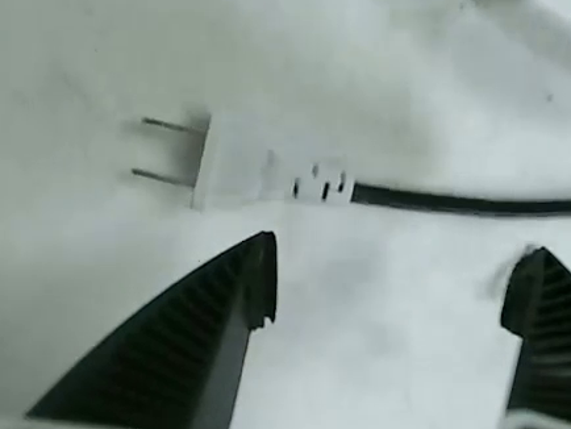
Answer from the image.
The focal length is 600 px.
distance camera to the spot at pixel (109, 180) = 0.155 m
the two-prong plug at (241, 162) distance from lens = 0.153 m
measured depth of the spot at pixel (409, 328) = 0.162 m
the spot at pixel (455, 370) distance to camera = 0.164 m
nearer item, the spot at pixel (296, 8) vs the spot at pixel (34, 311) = the spot at pixel (296, 8)
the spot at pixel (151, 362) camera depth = 0.094 m
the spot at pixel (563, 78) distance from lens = 0.144 m
